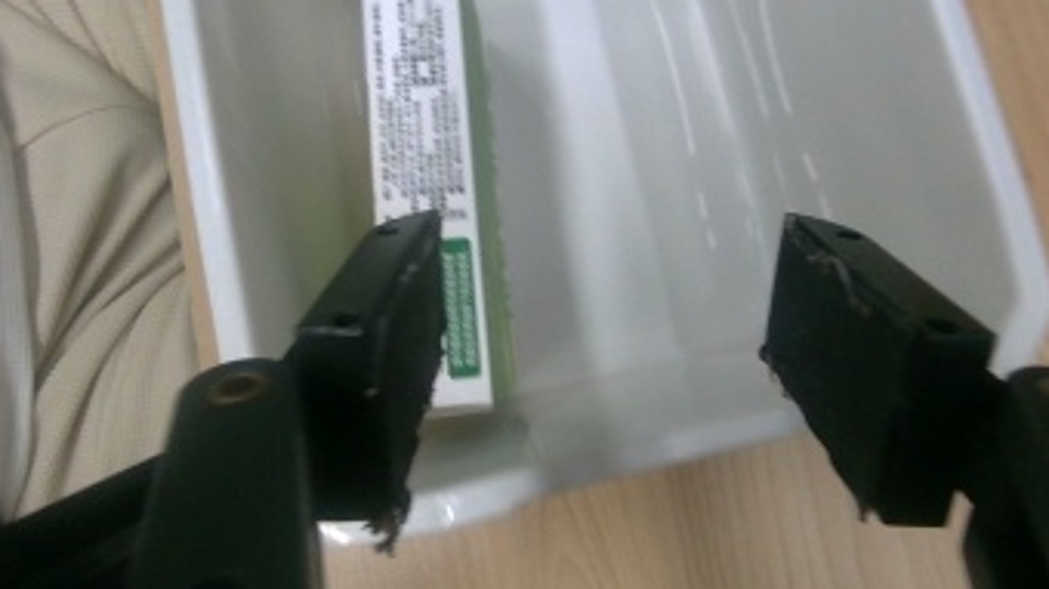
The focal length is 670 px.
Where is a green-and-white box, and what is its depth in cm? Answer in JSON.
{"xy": [421, 161], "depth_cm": 17.0}
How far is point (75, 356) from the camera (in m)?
0.30
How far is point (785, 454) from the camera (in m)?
0.27
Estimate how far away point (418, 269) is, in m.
0.09
